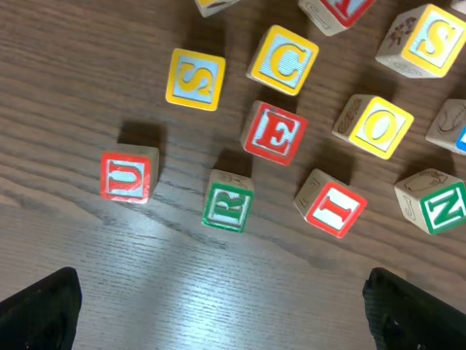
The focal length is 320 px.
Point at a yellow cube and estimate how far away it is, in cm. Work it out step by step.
Position in the image: (196, 68)
Endpoints: (189, 106), (200, 53)
Size in pixels = sqrt((200 - 189)^2 + (106 - 53)^2) = 54 px
Actual size: about 2.9 cm
Distance from the camera = focal length * actual size / size in pixels = 320 * 2.9 / 54 = 17.2 cm
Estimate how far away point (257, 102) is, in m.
0.19
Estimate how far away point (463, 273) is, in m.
0.25
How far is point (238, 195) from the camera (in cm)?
19.6
